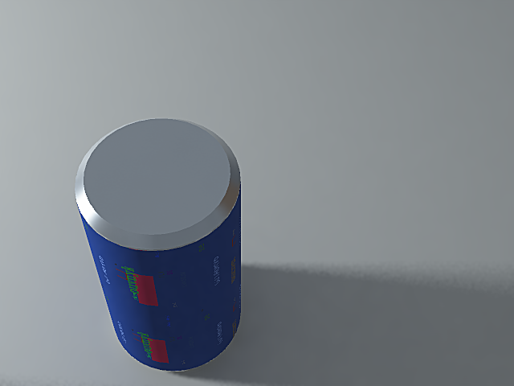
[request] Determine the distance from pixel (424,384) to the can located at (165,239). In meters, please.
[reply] 0.170 m
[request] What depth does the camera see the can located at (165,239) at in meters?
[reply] 0.286 m
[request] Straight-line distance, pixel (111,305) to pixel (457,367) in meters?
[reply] 0.176 m
